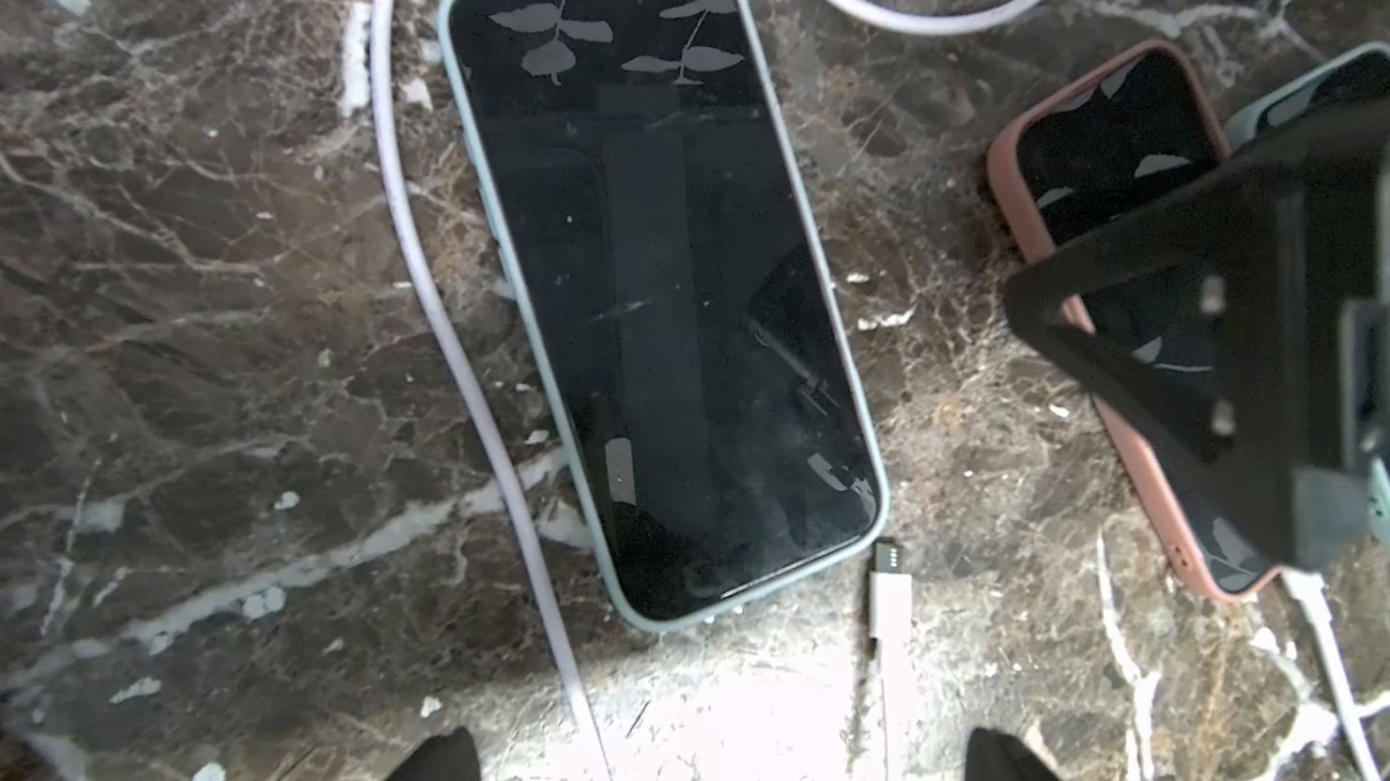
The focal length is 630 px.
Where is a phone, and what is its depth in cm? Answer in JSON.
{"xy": [606, 62], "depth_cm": 15.5}
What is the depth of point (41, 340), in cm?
13.0
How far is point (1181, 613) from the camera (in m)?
0.193
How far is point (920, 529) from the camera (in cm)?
17.5
